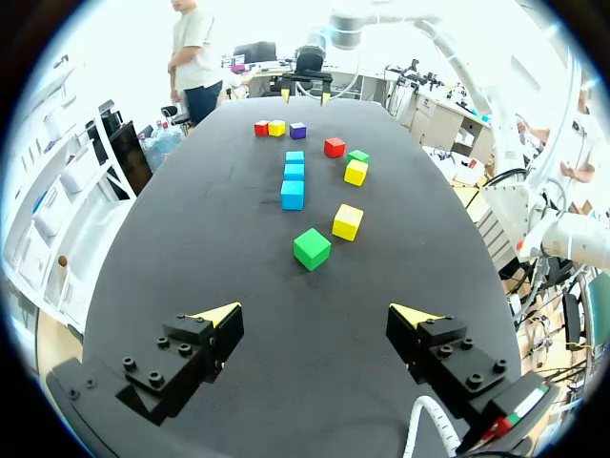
* **pixel <155, 237> depth from viewpoint:** 0.24 m.
* **spatial distance pixel <468, 160> to pixel <431, 132>:** 0.62 m.
* **pixel <431, 132> range from camera:** 1.59 m.
* **far object pixel <382, 155> vs pixel <147, 167>:** Pixel <147, 167>.
* **range to pixel <337, 359>:** 0.17 m.
* **pixel <309, 156> distance from lens:** 0.39 m.
* **3D dist pixel <337, 359> to pixel <382, 155>:** 0.41 m.
